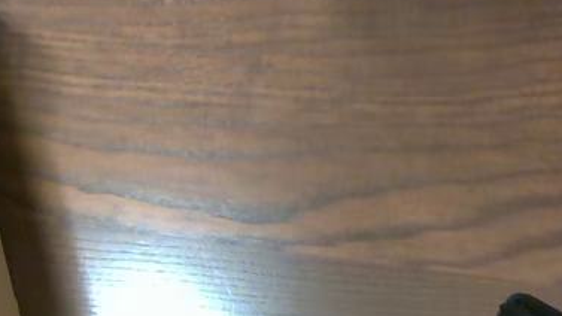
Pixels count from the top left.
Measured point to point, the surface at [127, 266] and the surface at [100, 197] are 4.4 cm apart.
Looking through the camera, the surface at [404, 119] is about 26.6 cm away.
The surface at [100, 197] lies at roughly 27.7 cm from the camera.
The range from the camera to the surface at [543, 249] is 26.5 cm.
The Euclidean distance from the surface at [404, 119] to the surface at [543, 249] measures 9.8 cm.
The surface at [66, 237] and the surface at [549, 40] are 28.6 cm apart.
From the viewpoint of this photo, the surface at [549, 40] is 26.0 cm away.
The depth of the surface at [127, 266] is 27.9 cm.
